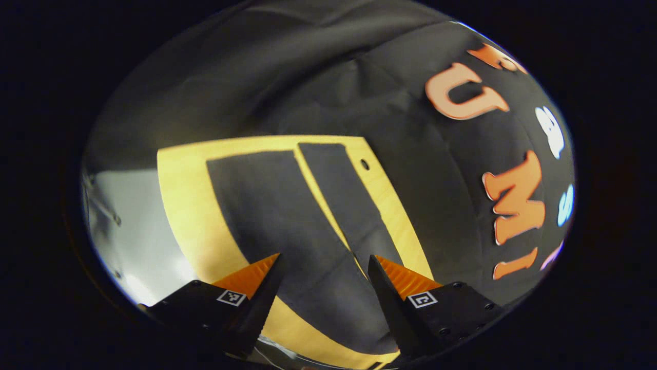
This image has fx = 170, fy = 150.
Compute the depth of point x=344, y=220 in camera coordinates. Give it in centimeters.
about 43.3 cm
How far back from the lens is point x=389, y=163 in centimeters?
about 75.3 cm
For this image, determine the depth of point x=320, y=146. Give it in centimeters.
about 51.1 cm
